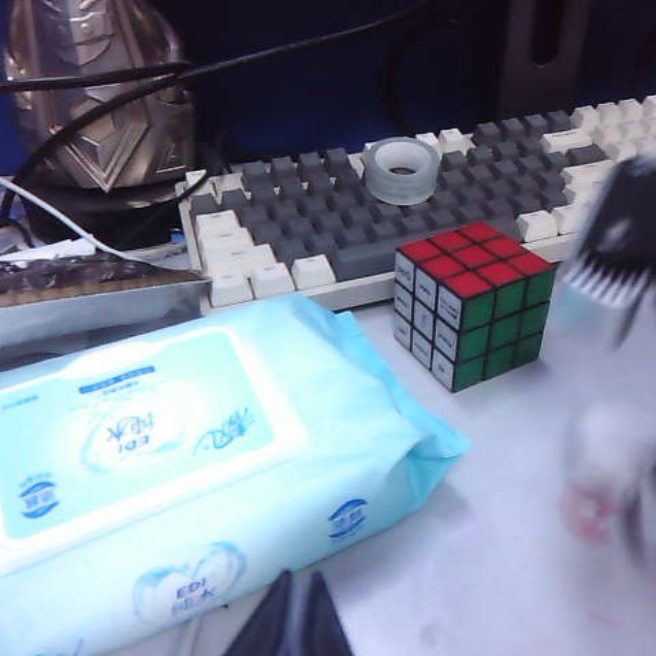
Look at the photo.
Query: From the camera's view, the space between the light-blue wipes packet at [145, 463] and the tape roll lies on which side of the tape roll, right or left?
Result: left
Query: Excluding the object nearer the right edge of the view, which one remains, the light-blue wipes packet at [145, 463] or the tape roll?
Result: the light-blue wipes packet
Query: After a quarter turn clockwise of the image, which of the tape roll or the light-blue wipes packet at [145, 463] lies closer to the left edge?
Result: the light-blue wipes packet
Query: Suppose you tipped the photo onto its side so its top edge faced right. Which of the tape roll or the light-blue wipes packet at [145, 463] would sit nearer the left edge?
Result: the light-blue wipes packet
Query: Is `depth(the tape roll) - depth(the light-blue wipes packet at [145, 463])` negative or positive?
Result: positive
